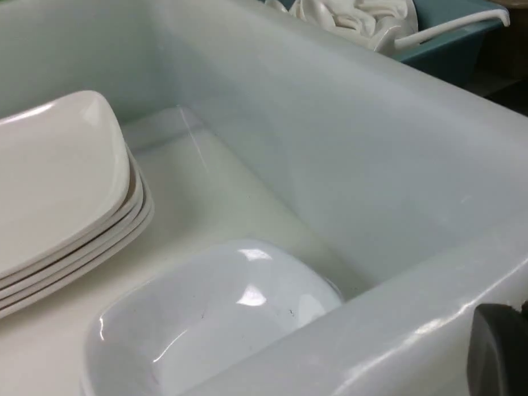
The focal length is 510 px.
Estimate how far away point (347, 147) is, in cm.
29.1
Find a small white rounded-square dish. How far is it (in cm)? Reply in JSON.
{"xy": [243, 295], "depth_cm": 29.8}
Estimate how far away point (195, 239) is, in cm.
38.5
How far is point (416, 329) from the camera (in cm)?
12.8
